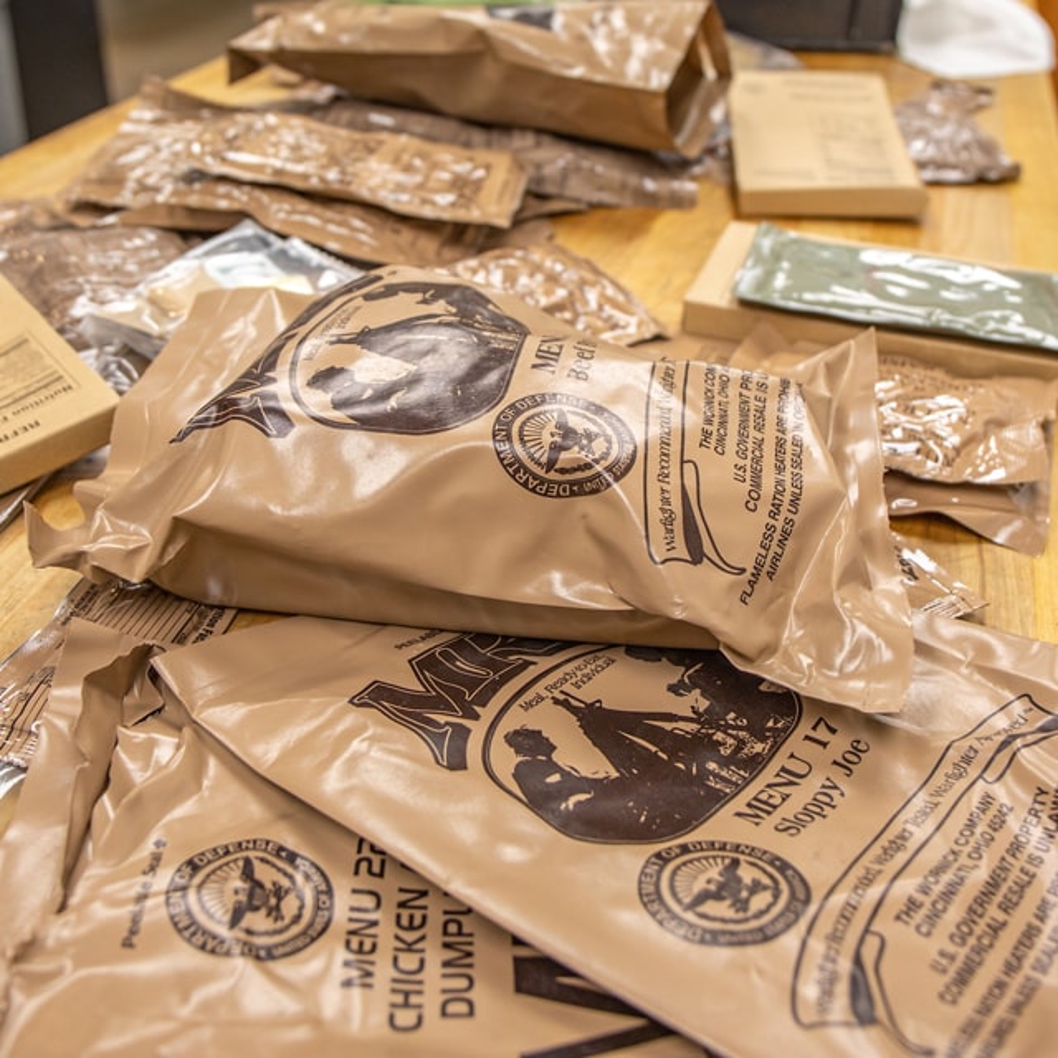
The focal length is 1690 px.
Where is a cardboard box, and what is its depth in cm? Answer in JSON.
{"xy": [819, 146], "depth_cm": 108.8}
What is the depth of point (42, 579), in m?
0.75
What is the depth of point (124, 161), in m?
1.02
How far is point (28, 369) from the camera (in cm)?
79.4
